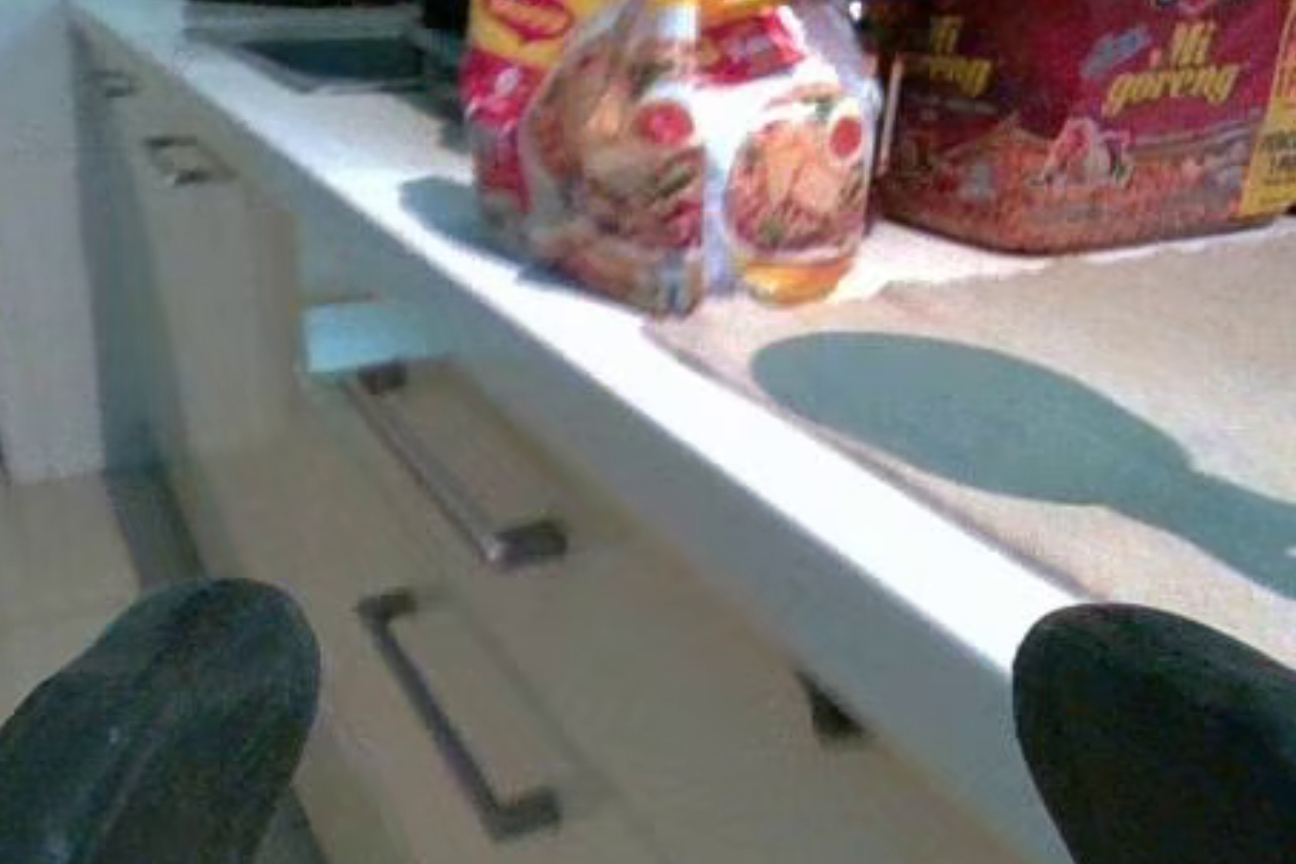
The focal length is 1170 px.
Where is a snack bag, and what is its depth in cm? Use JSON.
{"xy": [668, 90], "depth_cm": 34.2}
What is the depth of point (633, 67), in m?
0.350
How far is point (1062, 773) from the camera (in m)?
0.097
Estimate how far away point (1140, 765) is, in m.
0.084
